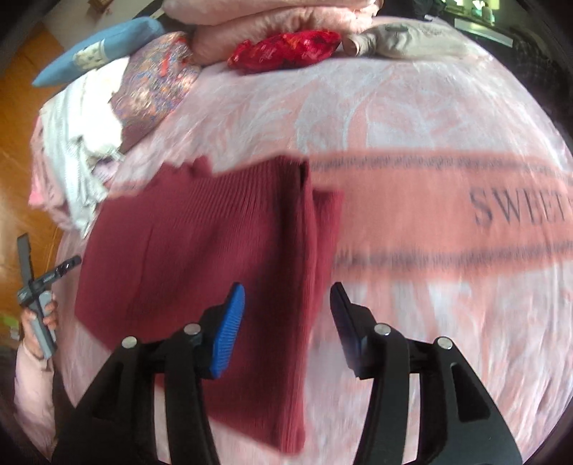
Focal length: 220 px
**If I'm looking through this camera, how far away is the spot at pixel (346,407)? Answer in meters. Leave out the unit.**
0.139

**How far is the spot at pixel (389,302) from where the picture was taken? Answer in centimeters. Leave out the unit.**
16.3

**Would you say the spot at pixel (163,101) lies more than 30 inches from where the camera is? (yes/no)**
no

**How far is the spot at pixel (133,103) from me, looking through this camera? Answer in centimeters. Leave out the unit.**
32.6

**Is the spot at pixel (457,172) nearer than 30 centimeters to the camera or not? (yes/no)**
yes

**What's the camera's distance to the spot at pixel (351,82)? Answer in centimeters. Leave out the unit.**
28.4

